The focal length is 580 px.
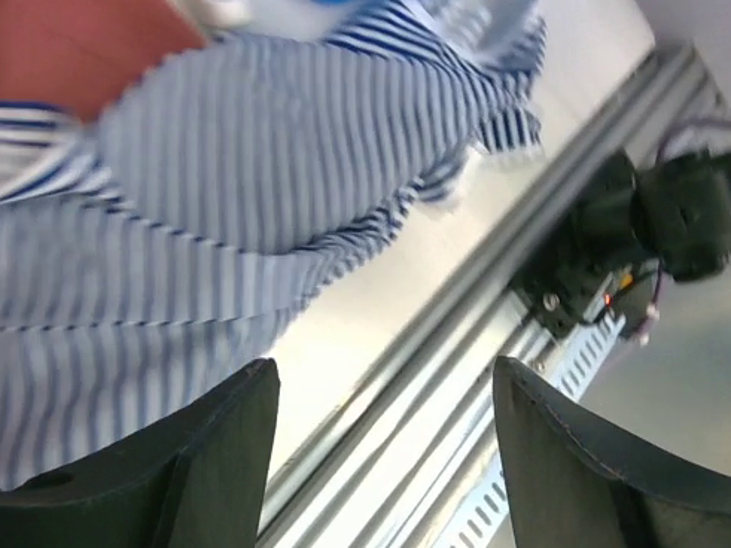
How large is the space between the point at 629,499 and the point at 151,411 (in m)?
0.222

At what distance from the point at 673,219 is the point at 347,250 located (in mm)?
232

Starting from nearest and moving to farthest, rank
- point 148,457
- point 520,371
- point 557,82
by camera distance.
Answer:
1. point 148,457
2. point 520,371
3. point 557,82

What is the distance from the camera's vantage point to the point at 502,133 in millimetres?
458

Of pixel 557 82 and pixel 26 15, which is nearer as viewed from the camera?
pixel 26 15

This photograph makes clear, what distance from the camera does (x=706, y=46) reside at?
63.9 cm

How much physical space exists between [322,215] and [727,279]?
514 millimetres

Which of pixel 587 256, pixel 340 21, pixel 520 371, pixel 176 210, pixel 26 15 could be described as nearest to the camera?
pixel 520 371

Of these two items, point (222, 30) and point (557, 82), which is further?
point (557, 82)

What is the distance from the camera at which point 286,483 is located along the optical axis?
0.347m

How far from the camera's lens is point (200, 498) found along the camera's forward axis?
0.088 metres

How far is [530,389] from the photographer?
117 millimetres

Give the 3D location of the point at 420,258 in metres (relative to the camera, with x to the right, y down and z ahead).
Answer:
(0.040, -0.011, 0.423)

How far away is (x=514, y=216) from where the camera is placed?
0.479 meters

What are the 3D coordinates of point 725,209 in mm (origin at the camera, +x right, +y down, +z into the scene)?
(237, -43, 375)

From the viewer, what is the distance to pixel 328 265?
32.3 cm

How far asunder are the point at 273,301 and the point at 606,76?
45.9 centimetres

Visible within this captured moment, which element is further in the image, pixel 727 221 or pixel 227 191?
pixel 727 221

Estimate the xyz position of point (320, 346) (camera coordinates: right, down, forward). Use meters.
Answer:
(-0.029, 0.047, 0.372)

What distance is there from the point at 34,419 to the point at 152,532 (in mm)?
205

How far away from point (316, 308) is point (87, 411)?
160 millimetres

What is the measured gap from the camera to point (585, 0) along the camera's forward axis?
0.573 m

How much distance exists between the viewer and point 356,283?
39.2cm
